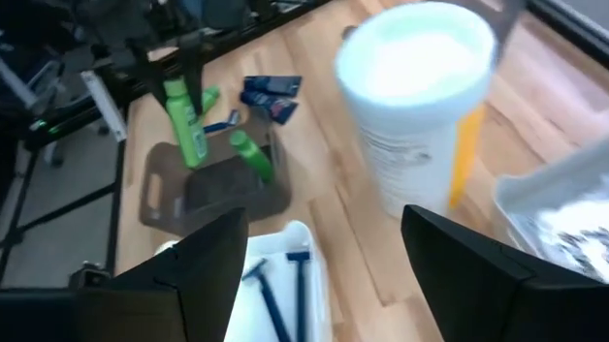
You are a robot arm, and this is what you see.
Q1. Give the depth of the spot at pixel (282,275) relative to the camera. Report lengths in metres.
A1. 0.382m.

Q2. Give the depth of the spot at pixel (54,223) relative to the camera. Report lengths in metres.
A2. 1.916m.

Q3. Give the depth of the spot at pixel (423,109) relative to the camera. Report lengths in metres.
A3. 0.199m.

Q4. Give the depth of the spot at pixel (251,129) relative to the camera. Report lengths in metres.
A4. 0.470m.

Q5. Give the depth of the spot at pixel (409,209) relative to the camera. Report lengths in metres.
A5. 0.105m.

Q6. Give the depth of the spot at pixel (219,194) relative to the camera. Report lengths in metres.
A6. 0.488m.

